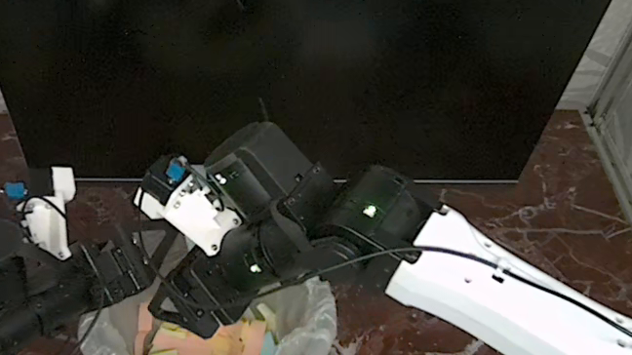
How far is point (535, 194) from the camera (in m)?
1.135
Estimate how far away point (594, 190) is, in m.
1.145
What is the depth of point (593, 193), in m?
1.137
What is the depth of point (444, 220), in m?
0.504
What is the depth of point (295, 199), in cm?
53.7
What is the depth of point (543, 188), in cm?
113.3
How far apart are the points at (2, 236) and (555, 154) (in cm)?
94.7
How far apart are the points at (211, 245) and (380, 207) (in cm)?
17.6
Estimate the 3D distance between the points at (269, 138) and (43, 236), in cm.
25.2
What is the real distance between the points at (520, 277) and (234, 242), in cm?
23.2
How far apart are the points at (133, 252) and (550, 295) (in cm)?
34.8
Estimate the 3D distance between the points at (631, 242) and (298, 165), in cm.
76.6
